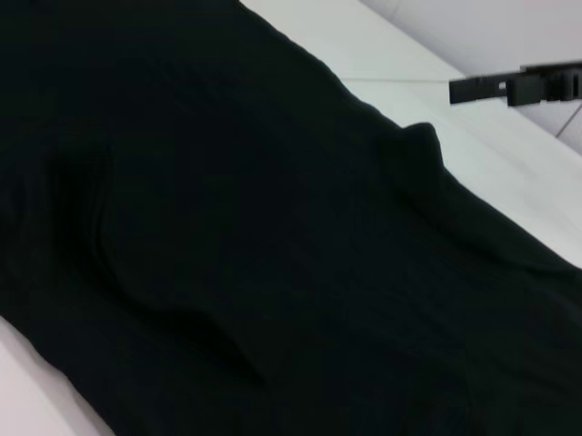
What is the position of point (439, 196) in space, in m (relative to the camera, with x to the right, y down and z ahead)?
(0.137, -0.021, 0.493)

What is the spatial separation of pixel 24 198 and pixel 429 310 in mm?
259

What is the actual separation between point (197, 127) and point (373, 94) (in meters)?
0.312

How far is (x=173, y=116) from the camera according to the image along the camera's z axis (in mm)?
435

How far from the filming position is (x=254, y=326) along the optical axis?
0.296m

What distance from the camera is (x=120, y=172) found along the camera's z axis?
0.353 metres

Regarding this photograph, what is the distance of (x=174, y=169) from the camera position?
380mm

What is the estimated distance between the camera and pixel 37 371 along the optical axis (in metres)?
0.234

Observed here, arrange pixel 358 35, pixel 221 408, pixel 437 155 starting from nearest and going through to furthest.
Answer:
pixel 221 408
pixel 437 155
pixel 358 35

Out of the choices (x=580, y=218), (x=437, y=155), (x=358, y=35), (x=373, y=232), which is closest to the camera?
(x=373, y=232)

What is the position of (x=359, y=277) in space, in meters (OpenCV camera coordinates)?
(0.050, 0.038, 0.371)

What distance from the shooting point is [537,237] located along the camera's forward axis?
548 mm

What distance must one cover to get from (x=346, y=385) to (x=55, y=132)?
239 millimetres

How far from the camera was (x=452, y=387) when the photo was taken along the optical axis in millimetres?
323

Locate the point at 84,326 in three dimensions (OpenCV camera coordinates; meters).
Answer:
(-0.091, 0.048, 0.253)

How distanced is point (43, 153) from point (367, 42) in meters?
0.636

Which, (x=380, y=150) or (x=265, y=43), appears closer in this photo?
(x=380, y=150)

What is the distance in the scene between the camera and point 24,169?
0.318 metres

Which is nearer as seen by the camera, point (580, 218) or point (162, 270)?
point (162, 270)

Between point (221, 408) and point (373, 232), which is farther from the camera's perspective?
point (373, 232)

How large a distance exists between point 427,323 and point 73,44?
1.153ft

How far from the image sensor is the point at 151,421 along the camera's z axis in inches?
9.14

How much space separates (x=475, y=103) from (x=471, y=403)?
0.624 m
